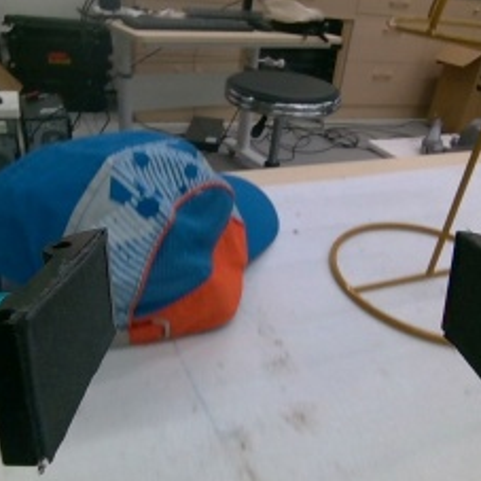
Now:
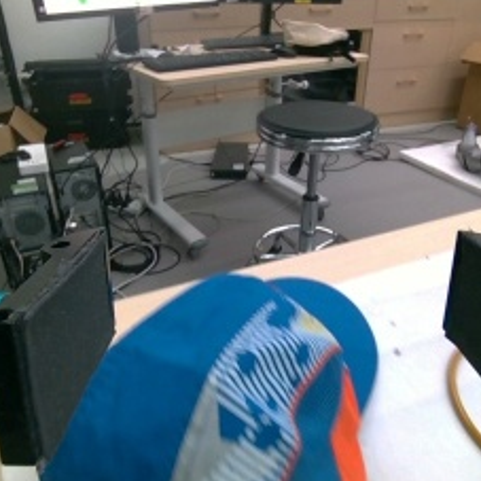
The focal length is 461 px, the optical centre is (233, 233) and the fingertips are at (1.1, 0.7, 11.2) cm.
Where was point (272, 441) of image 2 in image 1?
[152, 213]
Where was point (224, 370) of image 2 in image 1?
[121, 157]
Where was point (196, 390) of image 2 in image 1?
[96, 167]
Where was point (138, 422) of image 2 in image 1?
[48, 184]
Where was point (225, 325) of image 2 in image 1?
[131, 141]
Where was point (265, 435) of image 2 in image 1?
[146, 204]
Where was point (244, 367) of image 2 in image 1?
[138, 161]
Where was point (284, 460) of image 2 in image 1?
[160, 228]
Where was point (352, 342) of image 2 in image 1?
[253, 209]
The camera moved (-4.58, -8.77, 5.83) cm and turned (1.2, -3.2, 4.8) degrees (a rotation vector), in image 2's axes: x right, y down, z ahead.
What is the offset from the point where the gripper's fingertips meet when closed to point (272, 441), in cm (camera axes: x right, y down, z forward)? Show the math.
In image 1: (152, 213)
Lens distortion: small
With the camera's turn undone = (152, 213) rotated by (-1.2, 3.2, -4.8) degrees = (177, 228)
Disparity in y = 228 - 441 = -213 px
Pixels from centre = 228 - 233 = -5 px
Depth = (focal length * move down - pixels from centre * move ahead) / disparity = (461 * (-8.77) - (-5) * 5.83) / (-213) = (-4042.97 - (-29.15)) / (-213) = -4013.82 / (-213) = 18.8 cm
Right of the camera = (x - centre x) * depth / focal length = (272 - 233) * 18.8 / 461 = 1.6 cm
Down from the camera = (y - centre y) * depth / focal length = (441 - 233) * 18.8 / 461 = 8.5 cm
From the fingertips = (right, down, depth) - fingertips = (1.6, 8.5, 18.8) - (1.1, 0.7, 11.2) = (0.5, 7.8, 7.6) cm
Between the fingers? no
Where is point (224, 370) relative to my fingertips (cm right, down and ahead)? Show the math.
In image 1: (121, 157)
Lens distortion: small
With the camera's turn undone = (121, 157) rotated by (-1.2, 3.2, -4.8) degrees = (143, 176)
Disparity in y = 176 - 370 = -194 px
Pixels from centre = 176 - 233 = -57 px
Depth = (focal length * move down - pixels from centre * move ahead) / disparity = (461 * (-8.77) - (-57) * 5.83) / (-194) = (-4042.97 - (-332.31)) / (-194) = -3710.66 / (-194) = 19.1 cm
Right of the camera = (x - centre x) * depth / focal length = (224 - 233) * 19.1 / 461 = -0.4 cm
Down from the camera = (y - centre y) * depth / focal length = (370 - 233) * 19.1 / 461 = 5.7 cm
From the fingertips = (right, down, depth) - fingertips = (-0.4, 5.7, 19.1) - (1.1, 0.7, 11.2) = (-1.5, 5.0, 7.9) cm
Between the fingers? no
